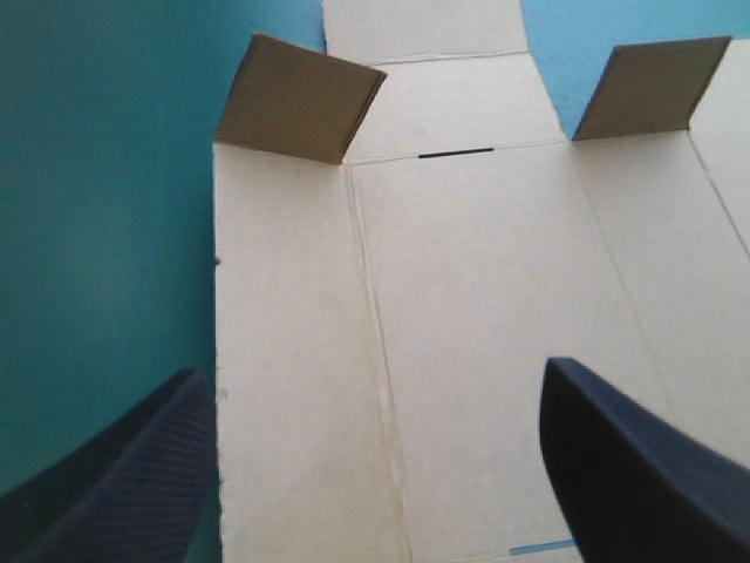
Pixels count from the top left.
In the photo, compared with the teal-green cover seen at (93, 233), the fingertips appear lower.
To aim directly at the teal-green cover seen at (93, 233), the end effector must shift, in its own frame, down.
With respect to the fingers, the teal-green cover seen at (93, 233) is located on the left.
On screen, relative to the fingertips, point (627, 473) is lower.
